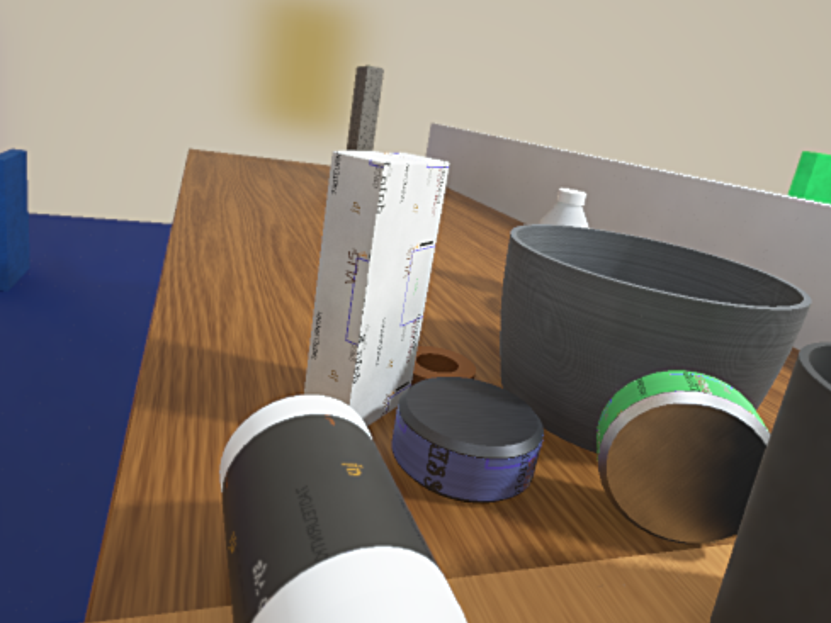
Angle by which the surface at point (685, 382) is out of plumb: 77 deg
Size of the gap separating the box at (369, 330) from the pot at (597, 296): 6.3 centimeters
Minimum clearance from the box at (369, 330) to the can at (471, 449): 1.8 centimeters
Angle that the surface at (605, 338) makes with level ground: 85 deg
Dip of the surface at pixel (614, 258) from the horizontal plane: 86 deg
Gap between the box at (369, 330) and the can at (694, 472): 12.6 centimeters
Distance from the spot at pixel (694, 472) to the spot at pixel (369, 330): 18.3 centimeters
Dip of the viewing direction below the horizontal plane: 20 deg
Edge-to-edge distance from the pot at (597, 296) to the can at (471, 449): 3.0 centimeters
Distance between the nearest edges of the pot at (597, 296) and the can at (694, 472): 2.3 centimeters
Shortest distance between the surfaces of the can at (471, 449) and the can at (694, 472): 2.9 centimeters
